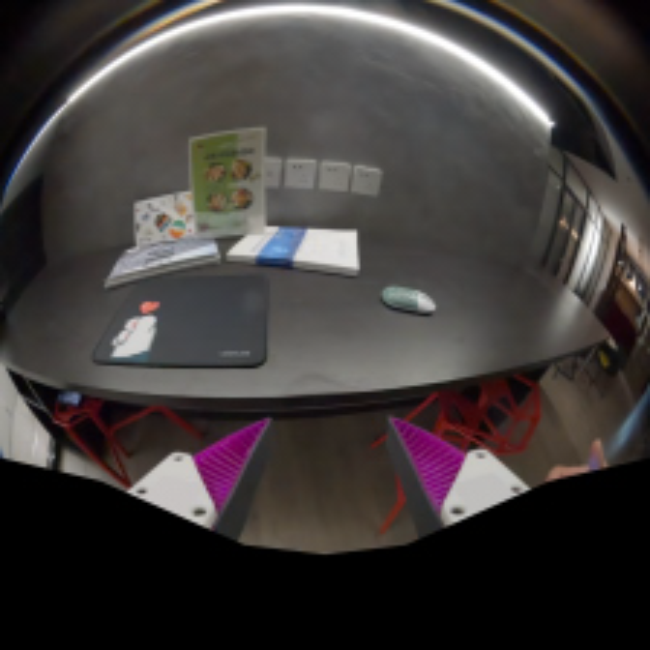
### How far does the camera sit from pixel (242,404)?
about 27.9 cm

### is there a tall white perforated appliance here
no

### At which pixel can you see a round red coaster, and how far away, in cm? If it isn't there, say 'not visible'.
not visible

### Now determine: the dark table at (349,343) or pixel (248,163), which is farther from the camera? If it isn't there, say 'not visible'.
pixel (248,163)

